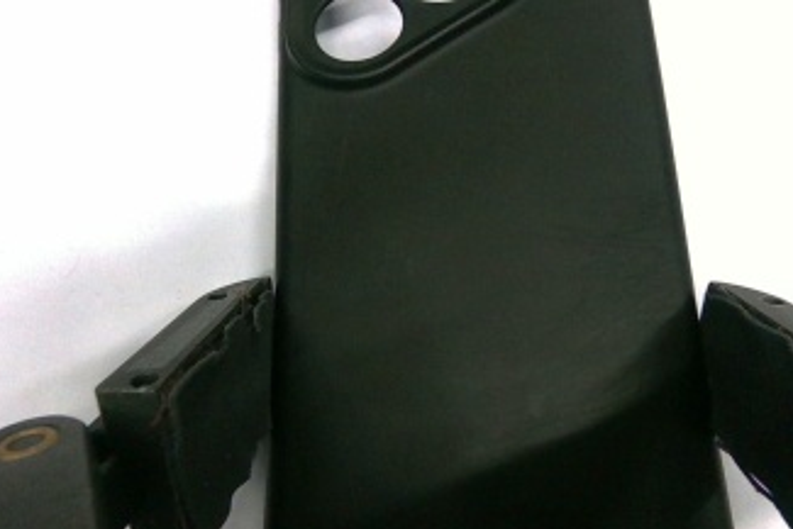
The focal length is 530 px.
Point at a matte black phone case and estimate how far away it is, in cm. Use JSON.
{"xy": [496, 454], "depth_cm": 9.7}
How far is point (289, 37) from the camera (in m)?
0.13
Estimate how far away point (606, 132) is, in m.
0.12
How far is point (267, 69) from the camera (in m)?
0.14
